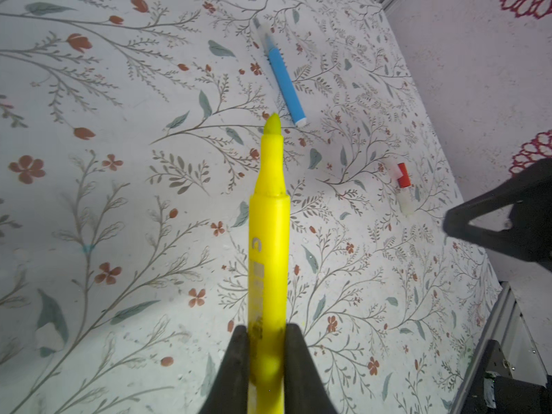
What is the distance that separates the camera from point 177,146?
202 millimetres

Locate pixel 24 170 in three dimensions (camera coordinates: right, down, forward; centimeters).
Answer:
(-16.0, -2.2, 14.2)

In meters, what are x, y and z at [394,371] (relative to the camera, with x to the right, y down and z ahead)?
(0.141, 0.184, 0.283)

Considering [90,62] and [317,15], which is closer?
[90,62]

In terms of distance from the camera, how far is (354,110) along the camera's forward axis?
1.274 ft

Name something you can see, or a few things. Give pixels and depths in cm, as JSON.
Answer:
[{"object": "blue pen", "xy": [287, 86], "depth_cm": 29.0}, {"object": "red cap", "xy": [405, 178], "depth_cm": 39.7}, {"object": "yellow pen", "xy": [269, 232], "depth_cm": 7.9}, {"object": "pale cap", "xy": [405, 206], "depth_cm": 39.9}]

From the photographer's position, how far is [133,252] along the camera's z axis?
0.539 ft

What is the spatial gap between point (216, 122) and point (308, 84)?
0.563 feet

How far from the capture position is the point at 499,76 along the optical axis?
0.514 meters

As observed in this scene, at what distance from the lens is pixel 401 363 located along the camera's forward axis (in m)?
0.293

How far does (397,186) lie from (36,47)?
0.457 m

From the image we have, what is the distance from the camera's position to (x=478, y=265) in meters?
0.509

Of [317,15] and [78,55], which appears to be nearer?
[78,55]

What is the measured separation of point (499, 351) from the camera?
1.391 ft

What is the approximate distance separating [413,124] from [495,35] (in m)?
0.245

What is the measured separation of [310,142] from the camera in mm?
304

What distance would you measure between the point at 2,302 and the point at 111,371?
7.0 cm

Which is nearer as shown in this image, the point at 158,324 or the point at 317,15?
the point at 158,324
